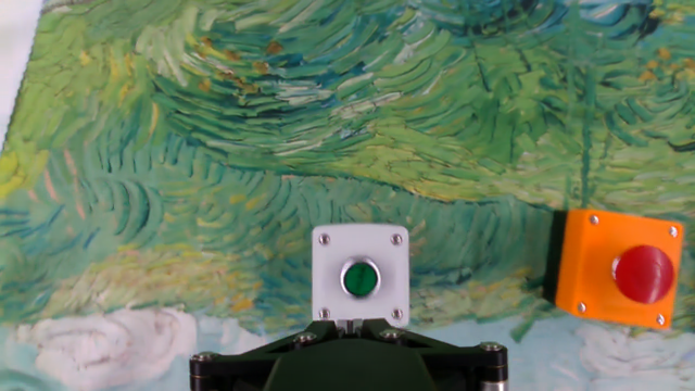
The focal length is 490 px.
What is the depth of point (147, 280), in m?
0.425
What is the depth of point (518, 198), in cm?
42.3
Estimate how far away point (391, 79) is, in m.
0.426
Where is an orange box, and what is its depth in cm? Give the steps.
Position in the image: (602, 232)
Opposite edges: (611, 322), (627, 215)
Apparent size = √((627 - 611)² + (322 - 215)²) = 108 px
Real size ≈ 7.9 cm
Depth = focal length · real size / apparent size = 490 · 7.9 / 108 = 35.8 cm
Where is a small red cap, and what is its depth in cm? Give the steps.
Position in the image: (643, 270)
Opposite edges: (618, 287), (671, 261)
Apparent size = √((671 - 618)² + (287 - 261)²) = 59 px
Real size ≈ 4.0 cm
Depth = focal length · real size / apparent size = 490 · 4.0 / 59 = 33.2 cm
